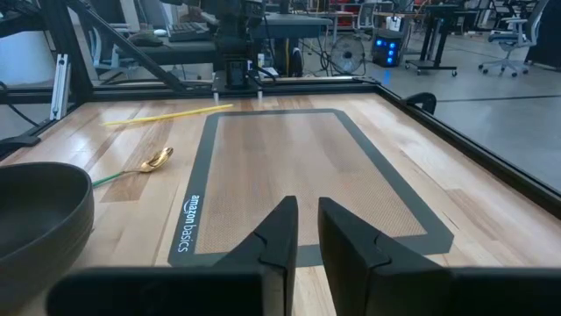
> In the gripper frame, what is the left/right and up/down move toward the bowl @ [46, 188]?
Left 239 mm; down 65 mm
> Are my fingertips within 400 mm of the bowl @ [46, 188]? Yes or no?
Yes
